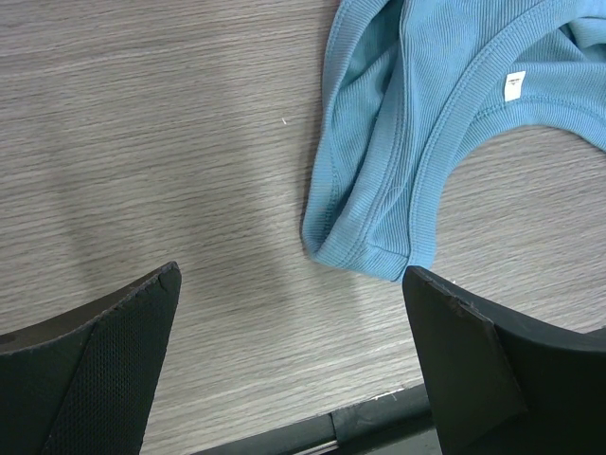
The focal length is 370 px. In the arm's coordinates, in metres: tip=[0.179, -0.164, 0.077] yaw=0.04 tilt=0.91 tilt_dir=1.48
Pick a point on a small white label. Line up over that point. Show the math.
Small white label: pixel (514, 81)
Going straight down, the gripper lands at: (278, 263)
Offset right in the image ≈ 0.139 m
Offset up in the image ≈ 0.108 m
Image right, in the arm's axes = (cos(yaw), sin(yaw)) = (cos(0.04), sin(0.04)) = (0.999, 0.040)
Image up, in the arm's axes = (-sin(yaw), cos(yaw)) = (-0.040, 0.999)
Move = offset right × image right + offset up × image up = 0.139 × (0.999, 0.040) + 0.108 × (-0.040, 0.999) = (0.135, 0.113) m
Goal = tip + move = (0.179, -0.164) + (0.135, 0.113) = (0.314, -0.051) m
Distance to move = √(0.135² + 0.113²) = 0.176 m
Lined up already (within 0.02 m)? 0.176 ≥ 0.02, so no
